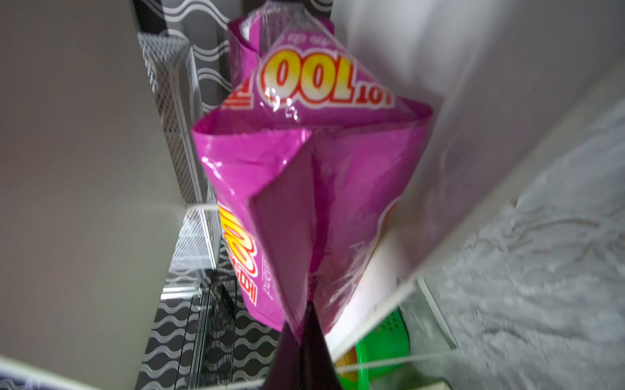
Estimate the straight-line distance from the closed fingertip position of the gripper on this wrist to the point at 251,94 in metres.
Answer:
0.084

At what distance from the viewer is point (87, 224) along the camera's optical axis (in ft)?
0.457

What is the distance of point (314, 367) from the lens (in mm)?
61

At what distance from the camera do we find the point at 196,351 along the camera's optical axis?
0.675m

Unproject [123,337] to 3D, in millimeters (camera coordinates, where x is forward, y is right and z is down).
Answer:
(174, -141, 111)

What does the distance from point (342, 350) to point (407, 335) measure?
0.217 meters

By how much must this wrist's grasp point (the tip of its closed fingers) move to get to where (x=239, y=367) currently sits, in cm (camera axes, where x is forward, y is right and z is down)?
(58.5, -18.9, 47.1)

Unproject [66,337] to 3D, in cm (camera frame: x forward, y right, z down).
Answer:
(12.3, -13.3, 7.9)

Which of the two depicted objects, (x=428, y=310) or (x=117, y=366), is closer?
(x=117, y=366)

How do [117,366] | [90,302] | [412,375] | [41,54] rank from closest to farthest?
[41,54] → [90,302] → [117,366] → [412,375]

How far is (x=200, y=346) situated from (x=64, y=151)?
761 mm

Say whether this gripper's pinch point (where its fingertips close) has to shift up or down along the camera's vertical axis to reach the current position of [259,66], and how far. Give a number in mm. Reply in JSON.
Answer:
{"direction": "up", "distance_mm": 87}

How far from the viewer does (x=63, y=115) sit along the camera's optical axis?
122 millimetres

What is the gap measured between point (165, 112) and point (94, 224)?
12.7cm

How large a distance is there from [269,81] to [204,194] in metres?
0.290

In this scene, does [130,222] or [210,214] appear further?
[210,214]

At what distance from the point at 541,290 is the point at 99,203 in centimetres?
33.6

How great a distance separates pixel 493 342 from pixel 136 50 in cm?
40.6

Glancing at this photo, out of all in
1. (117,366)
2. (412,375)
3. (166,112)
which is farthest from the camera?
(412,375)

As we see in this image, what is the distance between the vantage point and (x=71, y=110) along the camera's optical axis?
126mm

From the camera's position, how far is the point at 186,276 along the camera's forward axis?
76.1cm

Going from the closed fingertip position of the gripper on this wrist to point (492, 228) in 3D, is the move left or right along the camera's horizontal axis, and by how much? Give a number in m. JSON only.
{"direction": "right", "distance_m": 0.186}

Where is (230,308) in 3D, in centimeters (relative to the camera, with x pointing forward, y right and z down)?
(70.9, -22.9, 36.4)

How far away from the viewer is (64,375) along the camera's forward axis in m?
0.122

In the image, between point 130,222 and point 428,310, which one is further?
point 428,310

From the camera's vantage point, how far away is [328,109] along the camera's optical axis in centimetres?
6.7

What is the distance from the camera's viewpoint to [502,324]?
199mm
